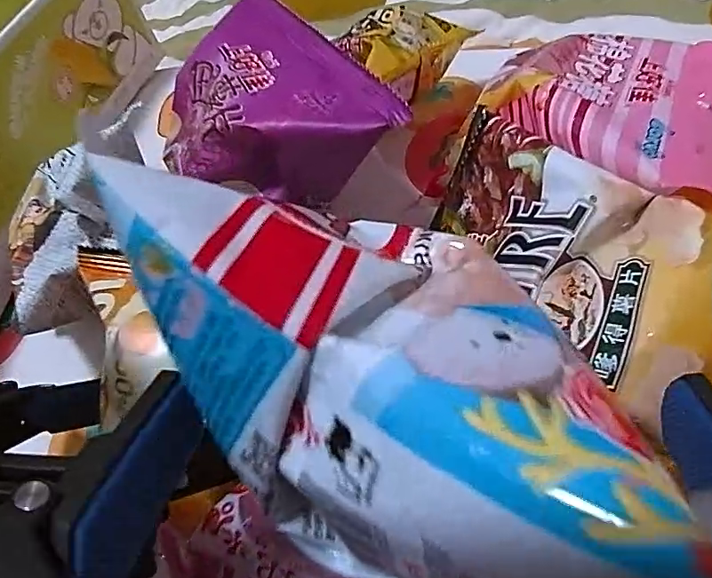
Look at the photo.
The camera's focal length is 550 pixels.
how far past the point at 38,308 is the point at 4,146, depth-wise
Answer in a sentence.
=> The depth offset of the point at 4,146 relative to the point at 38,308 is 0.064 meters.
What's the camera's distance to the point at 255,455? Answer in a sentence.
=> Along the camera's viewing axis, the point at 255,455 is 0.091 meters out.
Is the point at 201,20 located more distant from the camera compared to the point at 7,146? (yes/no)
=> Yes.
How far away does the point at 417,37 sit from the point where this was shot? Answer in a sentence.
=> Along the camera's viewing axis, the point at 417,37 is 0.251 meters out.
Find the distance between the point at 431,138 and the camera. Answer in a sentence.
=> The camera is separated from the point at 431,138 by 0.278 meters.
Straight-line distance, the point at 38,308 to the point at 201,20? Answer in a sentence.
=> The real-world distance between the point at 38,308 and the point at 201,20 is approximately 0.797 meters.
